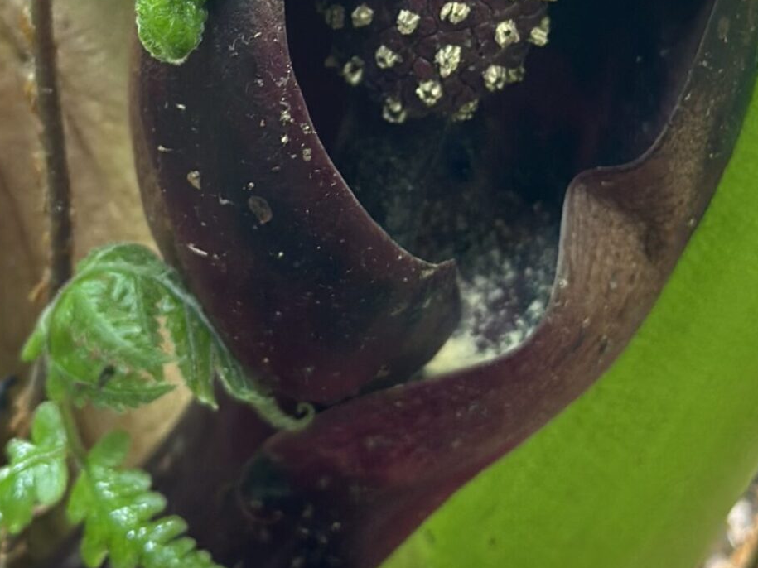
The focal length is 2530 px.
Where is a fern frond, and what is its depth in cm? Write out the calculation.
Pixel: (134, 338)
Edges: (51, 304), (297, 421)
Apparent size = sqrt((297 - 51)^2 + (421 - 304)^2) = 272 px
True size ≈ 2.4 cm
Distance from the camera = focal length * true size / apparent size = 2530 * 2.4 / 272 = 22.3 cm
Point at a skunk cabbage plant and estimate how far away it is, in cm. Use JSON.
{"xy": [489, 9], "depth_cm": 22.6}
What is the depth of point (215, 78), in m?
0.216
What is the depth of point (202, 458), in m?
0.253
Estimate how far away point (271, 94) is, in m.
0.214
